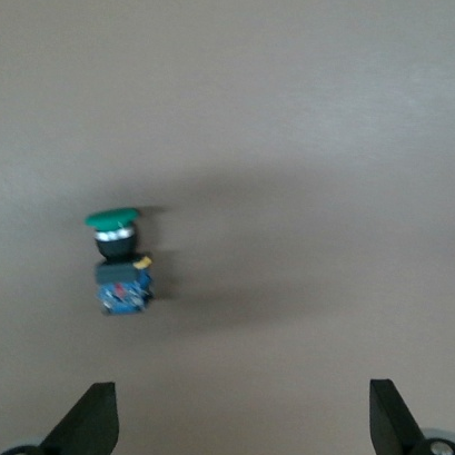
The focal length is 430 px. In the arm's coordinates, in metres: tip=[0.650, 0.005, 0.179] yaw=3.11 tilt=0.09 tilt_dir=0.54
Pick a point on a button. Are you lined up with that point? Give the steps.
Button: pixel (119, 263)
Going straight down, the gripper lands at: (273, 267)
Gap right in the image ≈ -0.118 m
Gap up in the image ≈ 0.009 m
Image right, in the arm's axes = (cos(yaw), sin(yaw)) = (cos(3.11), sin(3.11)) = (-1.000, 0.032)
Image up, in the arm's axes = (-sin(yaw), cos(yaw)) = (-0.032, -1.000)
Move = gap right × image right + gap up × image up = -0.118 × (-1.000, 0.032) + 0.009 × (-0.032, -1.000) = (0.118, -0.013) m
New position = tip + move = (0.650, 0.005) + (0.118, -0.013) = (0.768, -0.008) m
Length of the move = √(0.118² + (-0.013)²) = 0.119 m
Lined up (within 0.02 m)? 0.119 ≥ 0.02, so no
